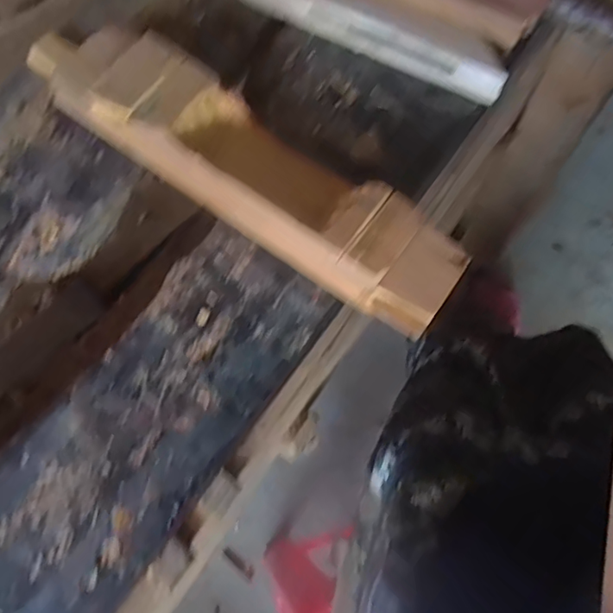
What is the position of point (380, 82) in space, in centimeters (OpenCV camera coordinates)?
(7.5, -22.7, 55.1)

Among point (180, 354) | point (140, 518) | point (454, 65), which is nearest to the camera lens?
point (140, 518)

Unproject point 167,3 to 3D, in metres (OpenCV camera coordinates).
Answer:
(-0.147, -0.318, 0.572)

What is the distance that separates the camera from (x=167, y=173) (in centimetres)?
49.4

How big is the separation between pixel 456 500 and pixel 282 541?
26.40 inches

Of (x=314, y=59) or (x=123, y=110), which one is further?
(x=314, y=59)

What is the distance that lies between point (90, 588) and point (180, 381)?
16.1 cm

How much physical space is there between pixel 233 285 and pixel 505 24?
369mm

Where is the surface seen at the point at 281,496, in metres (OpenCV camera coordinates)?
(-0.049, 0.366, 1.047)

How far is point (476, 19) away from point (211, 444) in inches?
18.60

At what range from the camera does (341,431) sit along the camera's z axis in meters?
1.069

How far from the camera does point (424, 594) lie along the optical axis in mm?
390

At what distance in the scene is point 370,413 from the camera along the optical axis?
1.071 meters

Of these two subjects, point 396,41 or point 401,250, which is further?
point 396,41

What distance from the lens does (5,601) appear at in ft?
1.280

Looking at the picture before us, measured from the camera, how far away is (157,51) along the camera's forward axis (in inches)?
19.75

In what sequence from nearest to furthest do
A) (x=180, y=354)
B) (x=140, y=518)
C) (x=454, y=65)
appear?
(x=140, y=518) → (x=180, y=354) → (x=454, y=65)

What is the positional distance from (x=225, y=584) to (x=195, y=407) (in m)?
0.711

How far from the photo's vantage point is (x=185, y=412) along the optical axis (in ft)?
1.442

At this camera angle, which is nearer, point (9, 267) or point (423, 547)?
point (423, 547)

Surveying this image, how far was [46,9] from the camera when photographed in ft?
2.966

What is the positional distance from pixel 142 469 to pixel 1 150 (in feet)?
1.066

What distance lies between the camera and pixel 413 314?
44.3 centimetres
